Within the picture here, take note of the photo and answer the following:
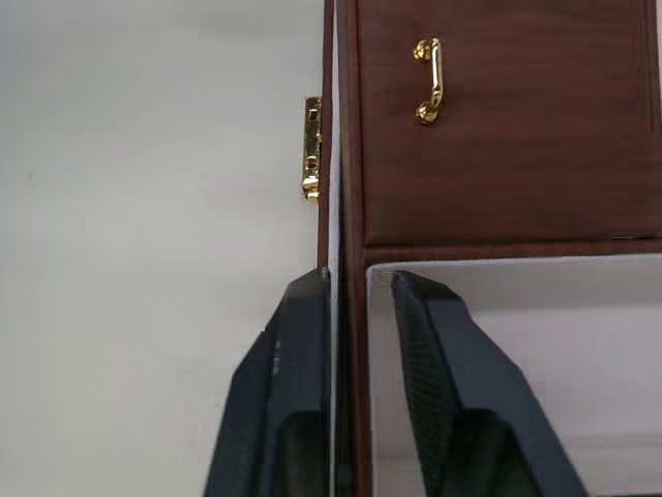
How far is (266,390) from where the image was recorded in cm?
6.3

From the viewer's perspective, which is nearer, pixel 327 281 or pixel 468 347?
pixel 468 347

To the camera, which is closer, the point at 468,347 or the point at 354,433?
the point at 468,347

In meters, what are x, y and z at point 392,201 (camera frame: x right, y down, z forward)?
(0.015, -0.011, 0.097)

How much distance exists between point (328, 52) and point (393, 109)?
11.1 centimetres

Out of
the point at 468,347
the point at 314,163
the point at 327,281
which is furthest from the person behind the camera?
the point at 314,163

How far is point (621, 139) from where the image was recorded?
9.8 centimetres

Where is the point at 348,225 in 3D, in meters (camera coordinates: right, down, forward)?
(0.005, -0.006, 0.102)

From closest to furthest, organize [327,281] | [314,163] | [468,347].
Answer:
[468,347], [327,281], [314,163]

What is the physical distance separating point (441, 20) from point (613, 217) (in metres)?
0.062

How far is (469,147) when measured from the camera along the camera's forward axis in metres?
0.098

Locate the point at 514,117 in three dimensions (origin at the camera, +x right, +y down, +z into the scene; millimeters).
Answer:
(45, -32, 98)

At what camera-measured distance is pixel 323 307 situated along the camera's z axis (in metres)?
0.074

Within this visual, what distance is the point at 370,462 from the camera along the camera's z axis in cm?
9.8

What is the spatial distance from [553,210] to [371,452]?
2.87 inches

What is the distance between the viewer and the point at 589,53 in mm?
97

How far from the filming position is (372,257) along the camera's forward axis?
0.095 meters

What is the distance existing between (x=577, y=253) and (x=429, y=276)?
0.114ft

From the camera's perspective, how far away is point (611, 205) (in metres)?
0.095

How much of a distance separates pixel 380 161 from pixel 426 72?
0.075 ft

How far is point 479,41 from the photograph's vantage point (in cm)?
9.7

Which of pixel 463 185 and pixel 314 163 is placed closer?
pixel 463 185

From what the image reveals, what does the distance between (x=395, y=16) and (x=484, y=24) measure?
0.022 metres
